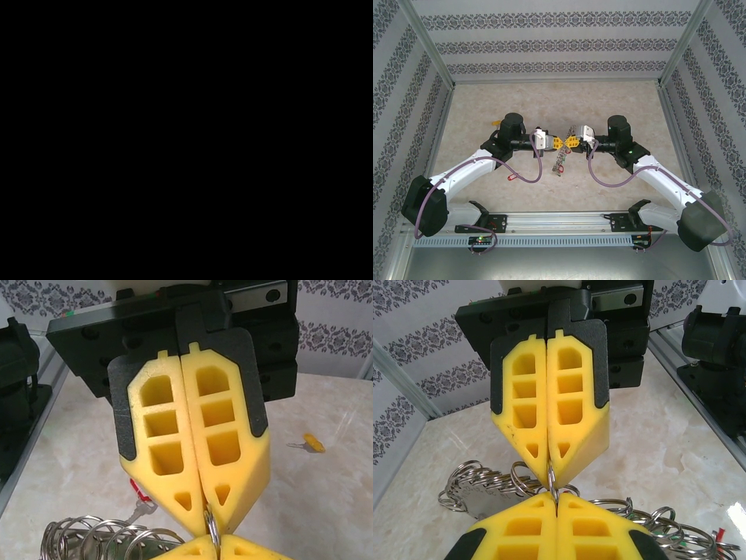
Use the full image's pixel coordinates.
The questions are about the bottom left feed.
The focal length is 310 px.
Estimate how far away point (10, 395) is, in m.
0.39
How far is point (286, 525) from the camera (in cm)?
39.9
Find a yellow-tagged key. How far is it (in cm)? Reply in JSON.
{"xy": [312, 444], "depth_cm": 53.5}
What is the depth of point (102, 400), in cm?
52.3
